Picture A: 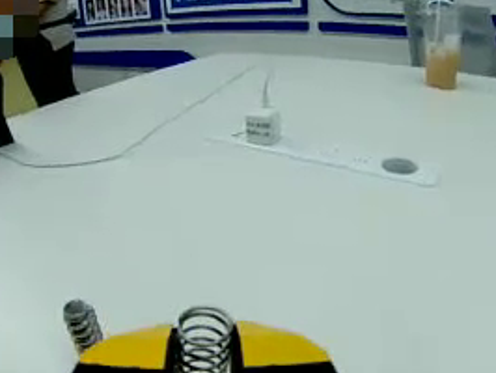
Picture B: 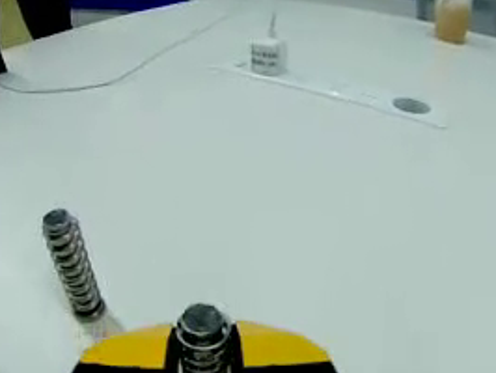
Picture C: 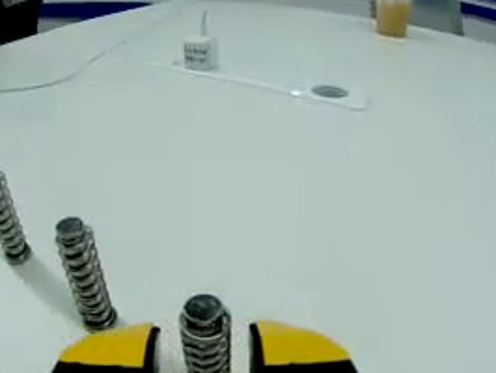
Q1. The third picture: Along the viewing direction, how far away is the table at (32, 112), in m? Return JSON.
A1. {"value_m": 0.367}

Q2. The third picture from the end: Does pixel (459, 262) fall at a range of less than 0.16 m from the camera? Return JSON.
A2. {"value": false}

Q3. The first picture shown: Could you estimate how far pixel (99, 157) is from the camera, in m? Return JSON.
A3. {"value_m": 0.470}

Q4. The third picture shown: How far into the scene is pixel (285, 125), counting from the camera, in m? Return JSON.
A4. {"value_m": 0.346}

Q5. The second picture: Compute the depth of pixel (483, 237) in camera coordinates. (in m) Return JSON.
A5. {"value_m": 0.211}

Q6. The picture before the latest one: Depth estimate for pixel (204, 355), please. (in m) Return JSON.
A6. {"value_m": 0.104}

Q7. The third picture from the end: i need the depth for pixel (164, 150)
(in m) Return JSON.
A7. {"value_m": 0.483}

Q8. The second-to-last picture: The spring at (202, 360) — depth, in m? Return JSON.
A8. {"value_m": 0.106}

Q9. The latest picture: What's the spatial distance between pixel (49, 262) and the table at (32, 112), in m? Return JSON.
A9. {"value_m": 0.242}

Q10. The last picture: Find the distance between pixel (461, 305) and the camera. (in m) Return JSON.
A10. {"value_m": 0.176}

